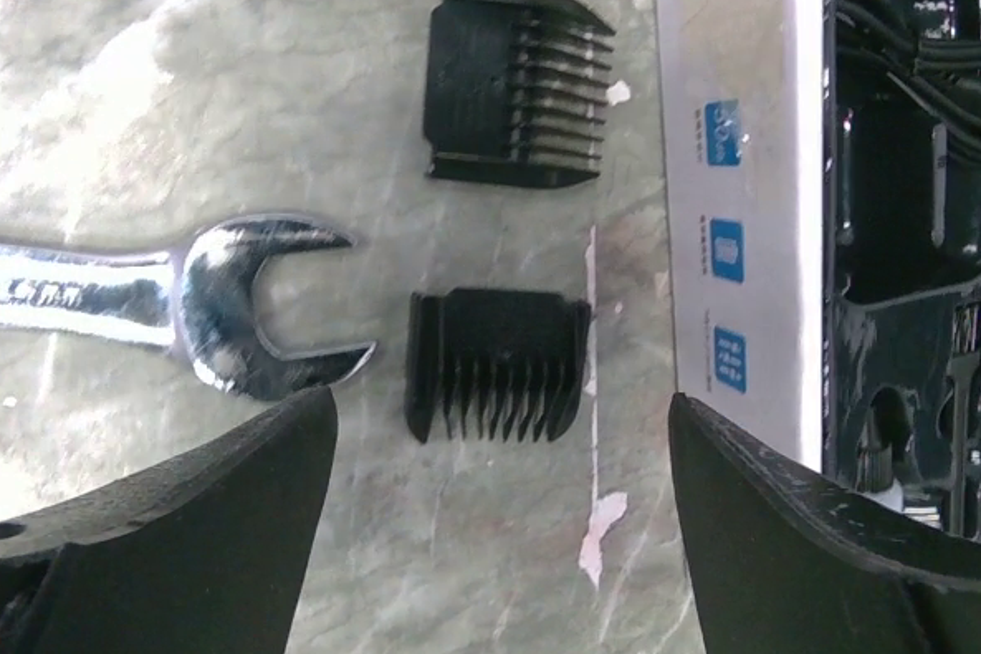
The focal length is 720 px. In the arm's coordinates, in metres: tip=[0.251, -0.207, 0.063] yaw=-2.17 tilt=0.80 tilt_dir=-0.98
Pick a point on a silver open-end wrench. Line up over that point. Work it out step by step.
Silver open-end wrench: pixel (162, 302)
Where the gripper would land: (450, 366)
Error right in the image ≈ -0.068 m
Error up in the image ≈ 0.019 m
Image right, in the arm's axes = (cos(yaw), sin(yaw)) = (cos(-2.17), sin(-2.17)) = (-0.564, -0.826)
Image up, in the arm's axes = (-sin(yaw), cos(yaw)) = (0.826, -0.564)
Move = error right × image right + error up × image up = -0.068 × (-0.564, -0.826) + 0.019 × (0.826, -0.564) = (0.054, 0.045) m
Target = tip + move = (0.251, -0.207) + (0.054, 0.045) = (0.305, -0.162) m
Length of the move = √(0.054² + 0.045²) = 0.070 m
Lined up before the move (within 0.02 m)? 0.070 ≥ 0.02, so no
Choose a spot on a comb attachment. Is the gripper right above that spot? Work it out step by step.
Comb attachment: pixel (493, 373)
Where the gripper would land: (450, 366)
Error right in the image ≈ 0.012 m
Error up in the image ≈ -0.003 m
Image right, in the arm's axes = (cos(yaw), sin(yaw)) = (cos(-2.17), sin(-2.17)) = (-0.564, -0.826)
Image up, in the arm's axes = (-sin(yaw), cos(yaw)) = (0.826, -0.564)
Move = error right × image right + error up × image up = 0.012 × (-0.564, -0.826) + (-0.003) × (0.826, -0.564) = (-0.009, -0.008) m
Target = tip + move = (0.251, -0.207) + (-0.009, -0.008) = (0.242, -0.215) m
Length of the move = √((-0.009)² + (-0.008)²) = 0.012 m
Lined up (within 0.02 m)? 0.012 < 0.02, so yes
